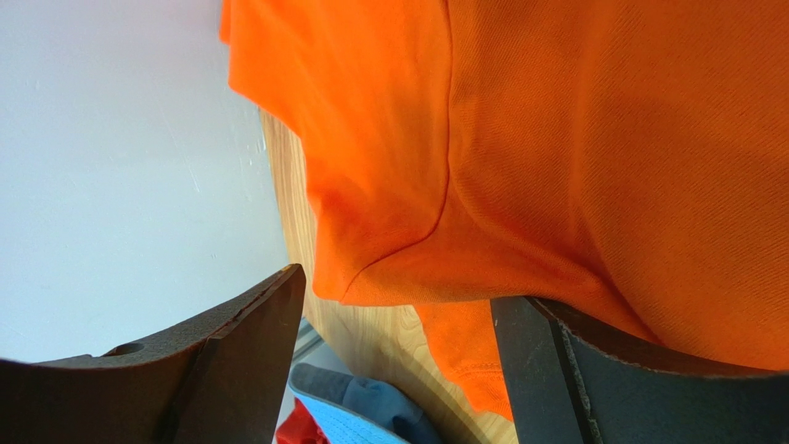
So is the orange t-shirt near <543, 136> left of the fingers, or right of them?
right
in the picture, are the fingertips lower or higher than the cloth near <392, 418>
higher
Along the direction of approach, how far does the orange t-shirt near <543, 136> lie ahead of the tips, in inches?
0.2
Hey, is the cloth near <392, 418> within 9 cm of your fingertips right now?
no
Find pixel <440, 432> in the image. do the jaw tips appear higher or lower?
higher
